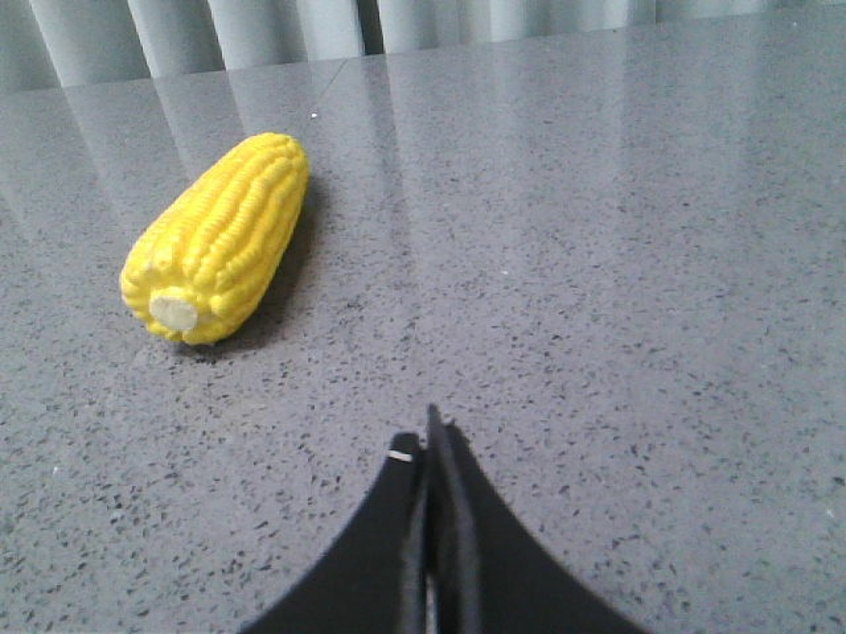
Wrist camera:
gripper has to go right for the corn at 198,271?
no
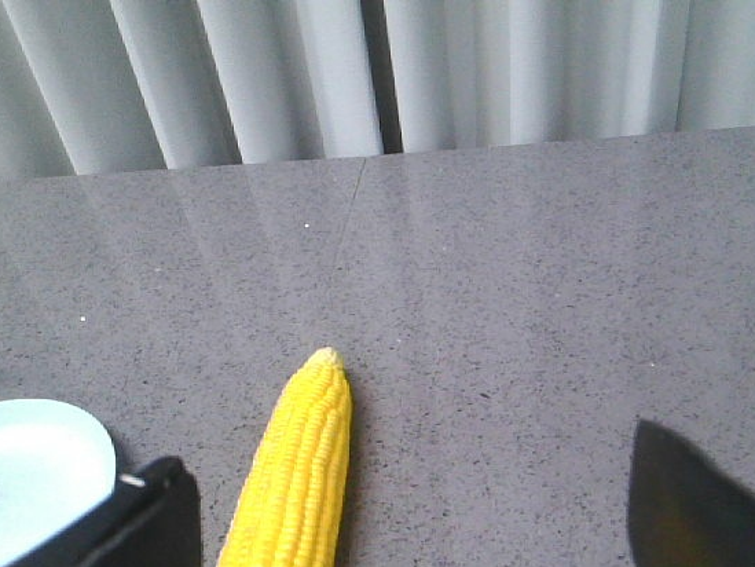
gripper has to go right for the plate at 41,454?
no
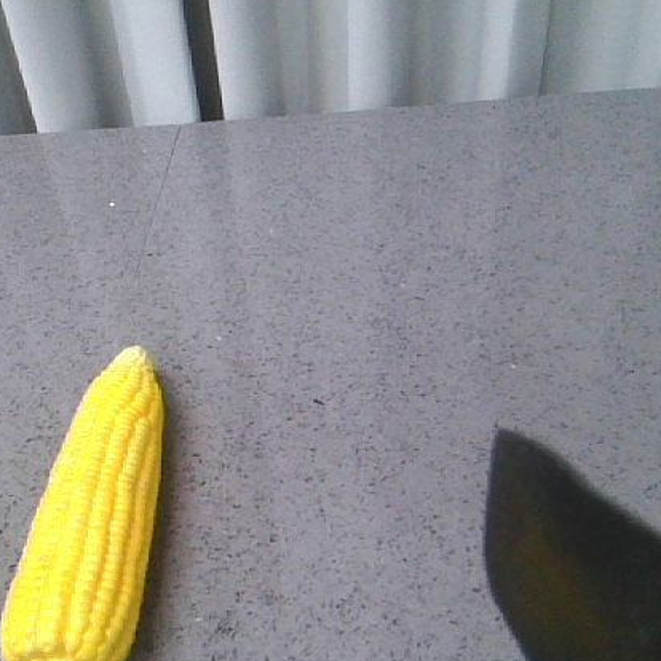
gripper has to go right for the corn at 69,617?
no
